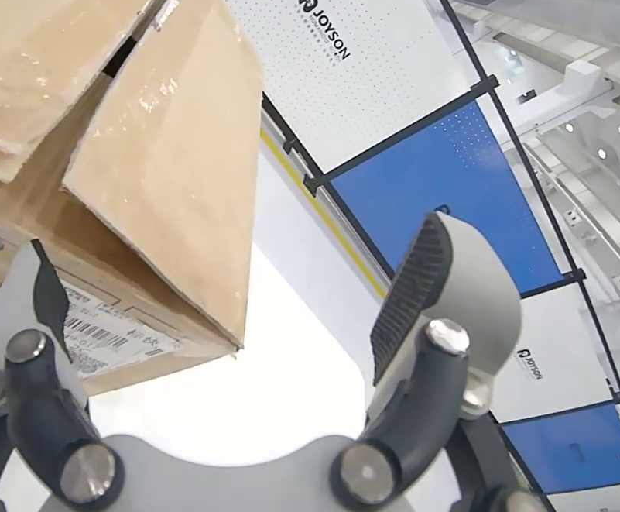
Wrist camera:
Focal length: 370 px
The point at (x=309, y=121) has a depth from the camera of 7.4 ft.
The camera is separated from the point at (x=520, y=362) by 10.6 ft.
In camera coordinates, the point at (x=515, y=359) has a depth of 10.6 ft.
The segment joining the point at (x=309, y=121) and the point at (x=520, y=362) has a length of 8.1 ft.
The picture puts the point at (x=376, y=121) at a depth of 7.3 ft.
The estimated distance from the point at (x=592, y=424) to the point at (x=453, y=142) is 9.3 ft.
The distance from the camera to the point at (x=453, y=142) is 7.3 ft.
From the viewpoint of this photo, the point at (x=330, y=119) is 7.3 ft away.
